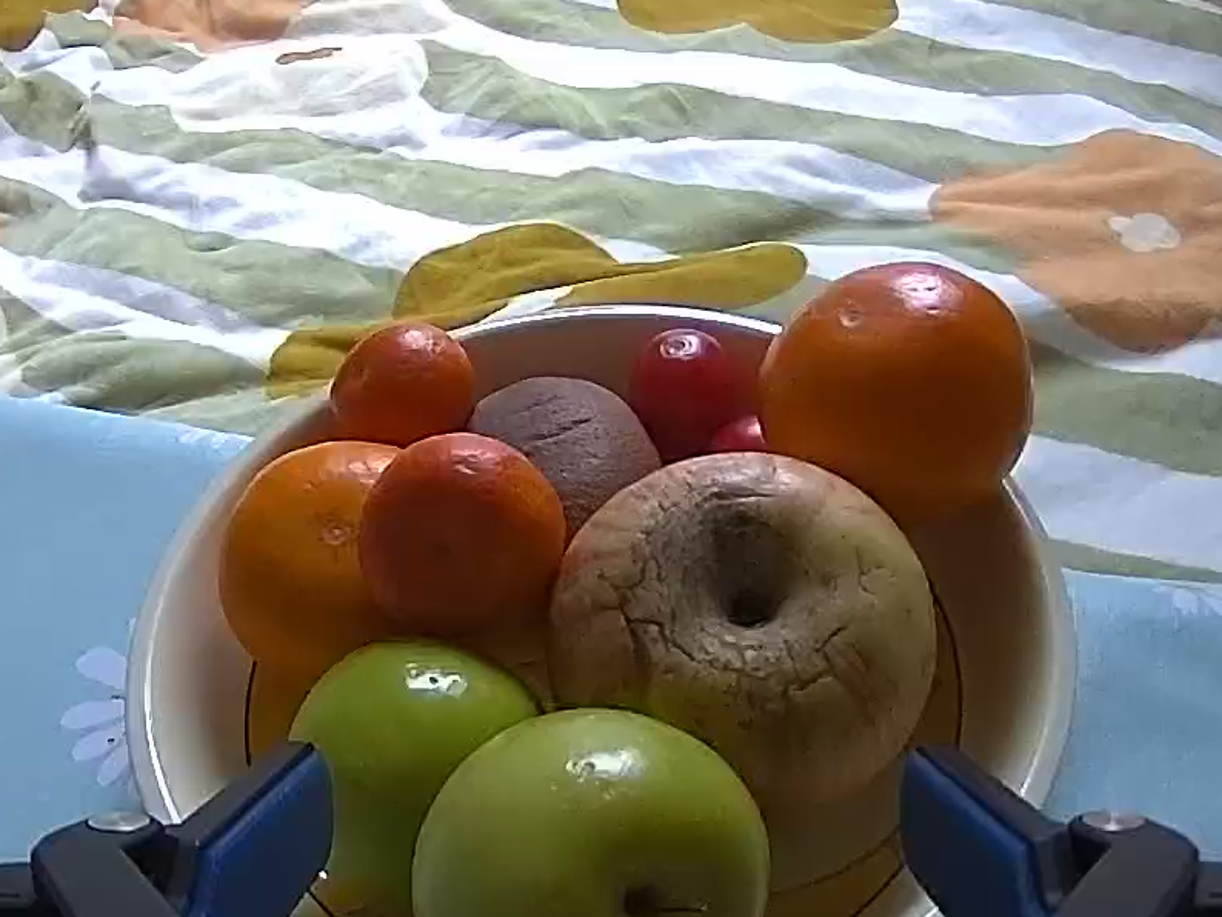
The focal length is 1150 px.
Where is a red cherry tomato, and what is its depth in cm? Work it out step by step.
Pixel: (684, 380)
Edges: (653, 337), (713, 431)
Size in pixels = sqrt((713 - 653)^2 + (431 - 337)^2) = 112 px
Physical size: about 2.9 cm
Distance from the camera = focal length * physical size / size in pixels = 1150 * 2.9 / 112 = 29.8 cm
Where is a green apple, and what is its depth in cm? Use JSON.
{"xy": [590, 860], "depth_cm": 15.4}
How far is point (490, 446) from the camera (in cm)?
21.7
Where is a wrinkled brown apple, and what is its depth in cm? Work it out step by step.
Pixel: (744, 603)
Edges: (582, 529), (924, 705)
Size in pixels = sqrt((924 - 582)^2 + (705 - 529)^2) = 385 px
Physical size: about 7.0 cm
Distance from the camera = focal length * physical size / size in pixels = 1150 * 7.0 / 385 = 20.9 cm
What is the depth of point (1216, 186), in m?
0.721
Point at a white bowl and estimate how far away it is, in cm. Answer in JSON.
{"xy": [999, 562], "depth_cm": 24.0}
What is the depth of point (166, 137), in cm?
89.3
